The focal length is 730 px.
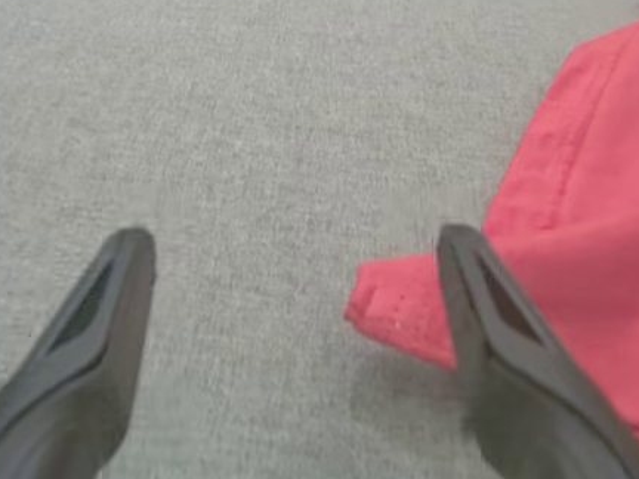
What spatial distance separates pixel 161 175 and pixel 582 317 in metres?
0.110

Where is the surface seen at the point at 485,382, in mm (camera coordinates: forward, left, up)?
(86, -19, -16)

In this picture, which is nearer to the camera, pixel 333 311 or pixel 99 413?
pixel 99 413

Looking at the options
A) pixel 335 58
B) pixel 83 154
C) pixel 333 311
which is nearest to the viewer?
pixel 333 311

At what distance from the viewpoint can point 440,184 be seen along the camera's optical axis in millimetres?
205

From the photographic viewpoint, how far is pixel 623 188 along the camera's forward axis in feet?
0.698

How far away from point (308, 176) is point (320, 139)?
0.018 metres

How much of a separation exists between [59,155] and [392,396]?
0.109 metres

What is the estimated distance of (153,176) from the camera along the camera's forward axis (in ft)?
0.629

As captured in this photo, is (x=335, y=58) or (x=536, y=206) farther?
(x=335, y=58)

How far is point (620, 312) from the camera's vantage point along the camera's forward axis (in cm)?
16.8

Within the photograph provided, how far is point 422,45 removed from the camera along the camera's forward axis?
0.268 m

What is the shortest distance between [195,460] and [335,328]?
0.140 feet

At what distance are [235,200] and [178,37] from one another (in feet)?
0.297

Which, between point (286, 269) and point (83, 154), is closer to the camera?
point (286, 269)

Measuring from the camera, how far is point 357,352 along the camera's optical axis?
160 mm

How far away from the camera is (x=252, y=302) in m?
0.166

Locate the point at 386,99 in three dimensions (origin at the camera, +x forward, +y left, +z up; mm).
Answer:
(235, -22, 46)

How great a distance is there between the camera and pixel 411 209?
0.641ft

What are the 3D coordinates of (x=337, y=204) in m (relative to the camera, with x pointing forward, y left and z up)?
(0.193, -0.005, 0.009)

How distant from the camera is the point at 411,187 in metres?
0.202

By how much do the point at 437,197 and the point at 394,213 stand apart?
1.5cm

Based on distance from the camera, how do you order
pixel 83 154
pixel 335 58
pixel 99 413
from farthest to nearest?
pixel 335 58, pixel 83 154, pixel 99 413
